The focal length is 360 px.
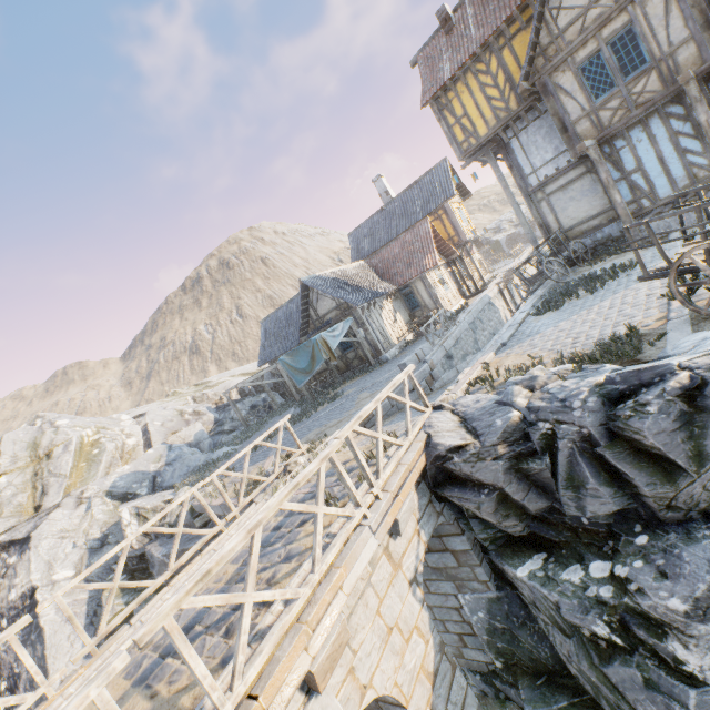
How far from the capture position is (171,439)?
23.6m

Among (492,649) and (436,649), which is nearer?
(436,649)

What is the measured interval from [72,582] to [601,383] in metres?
8.79

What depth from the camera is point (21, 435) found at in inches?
812

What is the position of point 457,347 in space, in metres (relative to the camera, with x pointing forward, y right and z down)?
(16.69, 4.82, -0.34)

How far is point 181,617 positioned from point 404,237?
22.9 metres

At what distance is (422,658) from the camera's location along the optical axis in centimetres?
511

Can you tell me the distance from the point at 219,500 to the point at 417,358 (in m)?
8.32

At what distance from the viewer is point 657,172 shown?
38.9ft

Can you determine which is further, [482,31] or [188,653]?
[482,31]

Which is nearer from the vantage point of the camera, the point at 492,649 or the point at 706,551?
the point at 706,551

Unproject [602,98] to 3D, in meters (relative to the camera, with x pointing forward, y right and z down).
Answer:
(11.82, 8.26, -8.55)

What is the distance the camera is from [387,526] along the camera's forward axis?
17.0 ft

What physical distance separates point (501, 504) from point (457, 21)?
20420 millimetres

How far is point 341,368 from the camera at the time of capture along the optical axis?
21.7 metres

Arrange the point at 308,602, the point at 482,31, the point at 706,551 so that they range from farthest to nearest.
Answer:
the point at 482,31
the point at 706,551
the point at 308,602

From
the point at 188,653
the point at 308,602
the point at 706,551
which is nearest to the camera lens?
the point at 188,653

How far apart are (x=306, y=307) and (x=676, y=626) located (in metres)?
19.4

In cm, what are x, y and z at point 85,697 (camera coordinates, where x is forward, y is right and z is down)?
(246, -187, 237)

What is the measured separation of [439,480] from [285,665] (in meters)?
3.93

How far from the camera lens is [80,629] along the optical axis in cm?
555

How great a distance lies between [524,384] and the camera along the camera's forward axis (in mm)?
6113

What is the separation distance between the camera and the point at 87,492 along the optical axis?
58.1 ft
